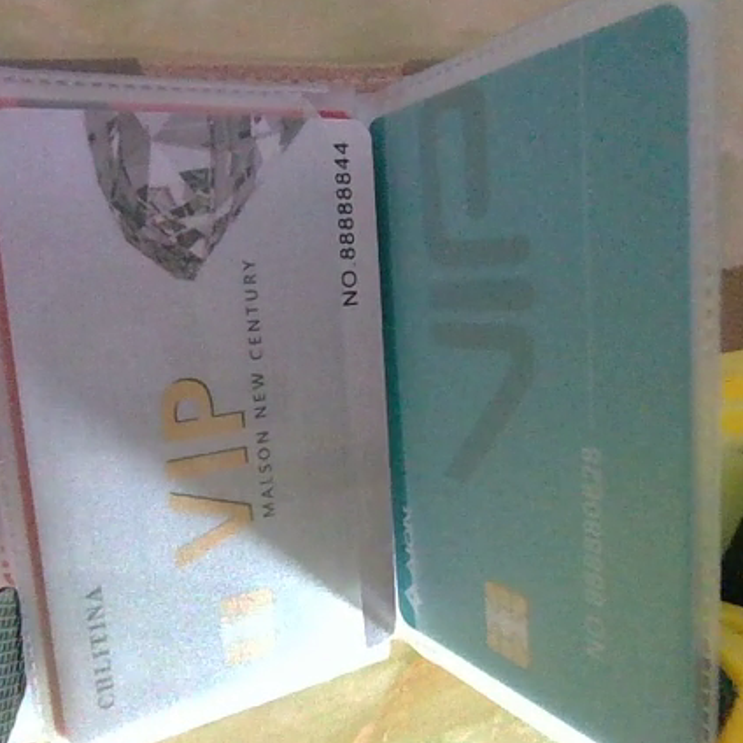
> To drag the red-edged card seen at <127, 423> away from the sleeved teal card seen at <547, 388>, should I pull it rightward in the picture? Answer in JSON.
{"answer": "no"}
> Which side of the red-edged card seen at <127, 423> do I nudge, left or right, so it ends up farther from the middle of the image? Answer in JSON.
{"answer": "right"}
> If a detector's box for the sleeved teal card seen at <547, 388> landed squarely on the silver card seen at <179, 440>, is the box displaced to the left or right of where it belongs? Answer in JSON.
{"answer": "left"}
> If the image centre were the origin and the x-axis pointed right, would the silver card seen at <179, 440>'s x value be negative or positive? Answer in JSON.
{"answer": "negative"}
